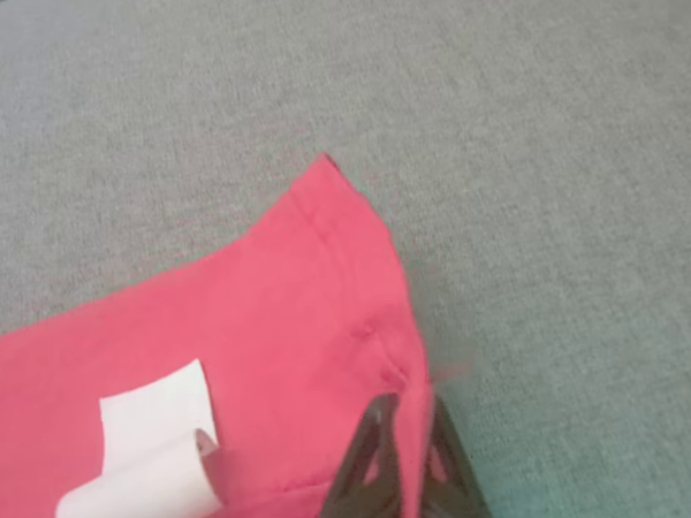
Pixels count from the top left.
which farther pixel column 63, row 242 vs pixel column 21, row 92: pixel column 21, row 92
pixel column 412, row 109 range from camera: 223mm
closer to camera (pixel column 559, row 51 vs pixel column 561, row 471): pixel column 561, row 471
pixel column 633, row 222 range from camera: 181mm
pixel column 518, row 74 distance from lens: 227mm
